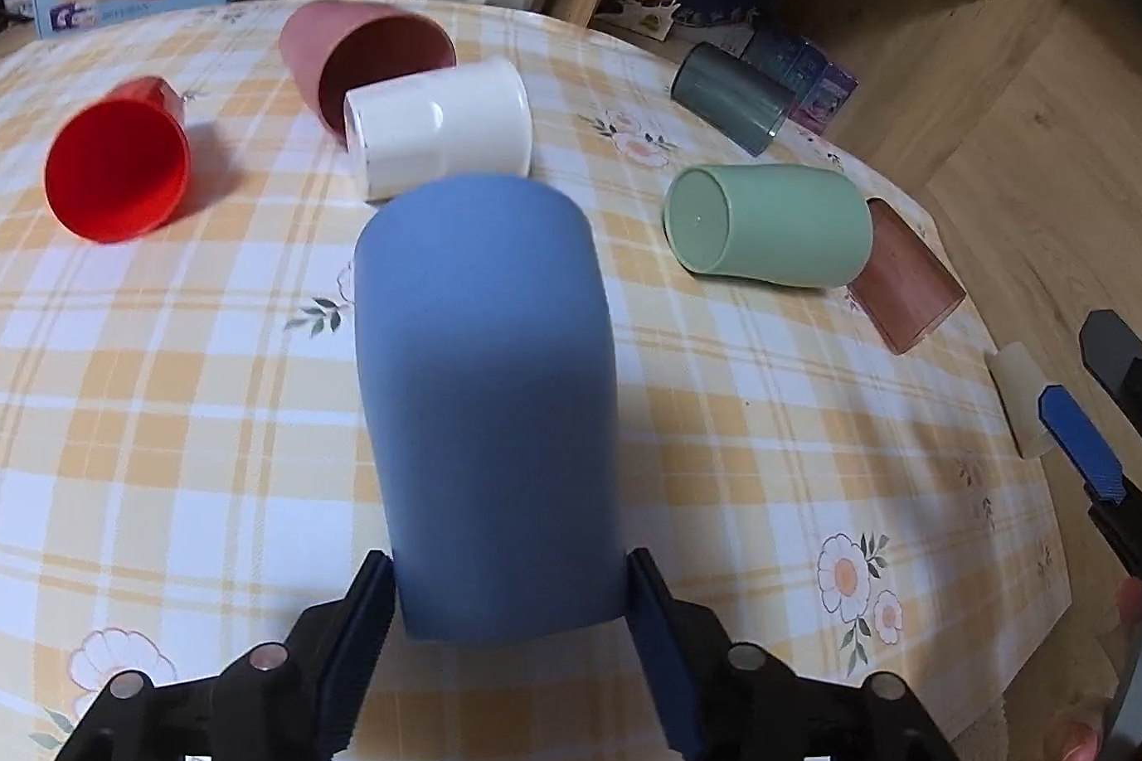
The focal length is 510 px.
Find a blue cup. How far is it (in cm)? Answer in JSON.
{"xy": [483, 316], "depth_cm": 9.7}
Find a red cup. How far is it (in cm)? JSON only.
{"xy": [119, 162], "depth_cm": 15.9}
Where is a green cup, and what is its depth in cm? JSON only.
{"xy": [797, 226], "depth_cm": 20.7}
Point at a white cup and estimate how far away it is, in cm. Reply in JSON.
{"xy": [415, 128], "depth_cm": 16.8}
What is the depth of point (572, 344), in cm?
10.0
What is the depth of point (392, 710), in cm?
12.2
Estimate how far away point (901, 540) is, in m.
0.202
